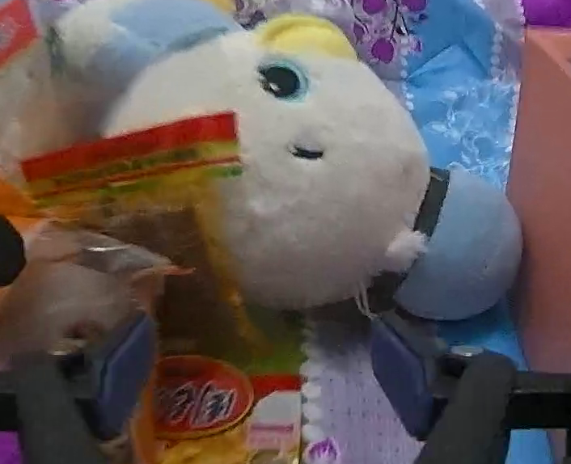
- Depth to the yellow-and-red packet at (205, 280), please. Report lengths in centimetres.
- 20.5 cm
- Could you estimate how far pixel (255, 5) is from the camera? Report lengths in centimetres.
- 43.0 cm
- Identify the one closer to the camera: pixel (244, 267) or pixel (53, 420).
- Pixel (53, 420)
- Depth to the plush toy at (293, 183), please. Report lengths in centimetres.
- 20.2 cm
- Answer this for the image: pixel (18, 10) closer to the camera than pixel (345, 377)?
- No
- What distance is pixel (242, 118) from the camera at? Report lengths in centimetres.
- 20.6 cm
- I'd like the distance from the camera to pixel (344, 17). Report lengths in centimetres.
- 38.5 cm
